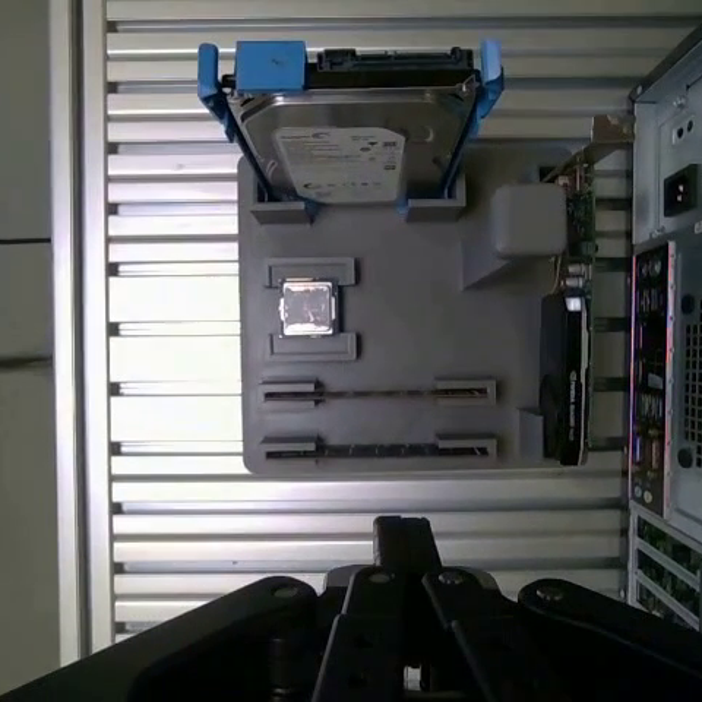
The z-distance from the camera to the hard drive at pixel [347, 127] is 249 mm.
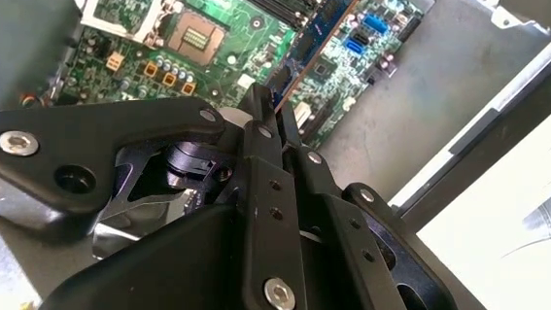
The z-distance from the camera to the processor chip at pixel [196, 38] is 332 mm.
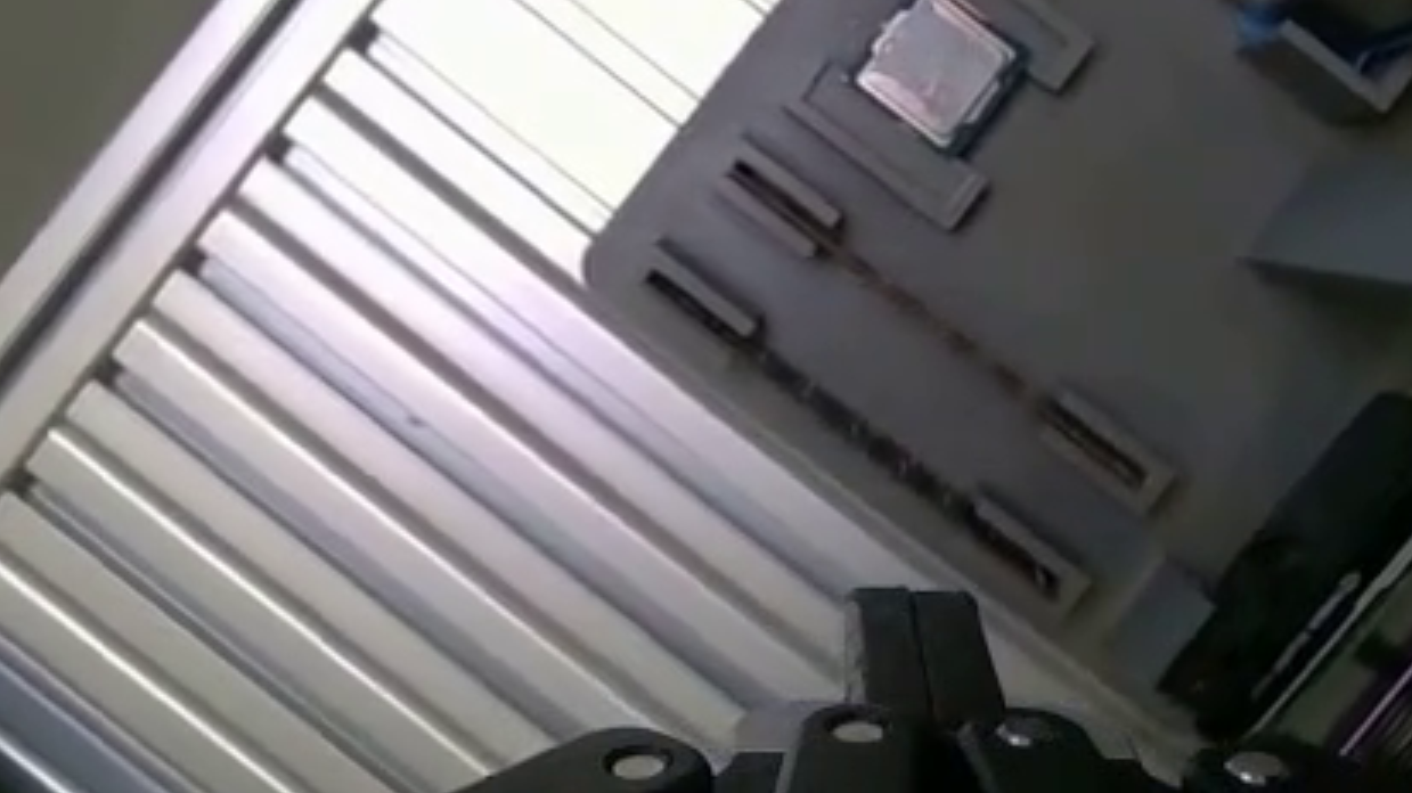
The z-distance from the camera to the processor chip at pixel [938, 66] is 358 mm.
